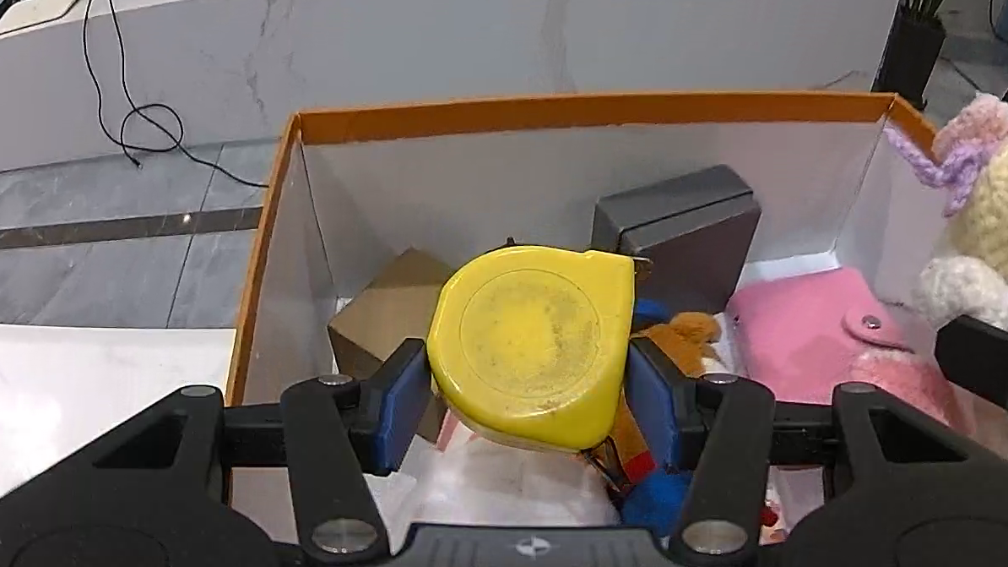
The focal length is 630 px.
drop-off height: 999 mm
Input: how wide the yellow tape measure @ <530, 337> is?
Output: 4.6 cm.
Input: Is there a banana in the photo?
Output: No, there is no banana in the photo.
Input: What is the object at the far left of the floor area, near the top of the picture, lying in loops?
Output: It is a thin black cable.
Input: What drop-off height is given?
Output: The drop-off height given is 999 mm.
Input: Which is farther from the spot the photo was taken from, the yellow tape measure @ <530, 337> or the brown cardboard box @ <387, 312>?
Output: The brown cardboard box.
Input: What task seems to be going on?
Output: Moving items into or out of a box.
